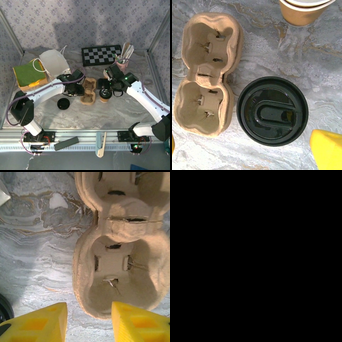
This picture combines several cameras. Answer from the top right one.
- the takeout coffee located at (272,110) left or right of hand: Right
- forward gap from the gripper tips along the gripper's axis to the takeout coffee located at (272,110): 6.2 cm
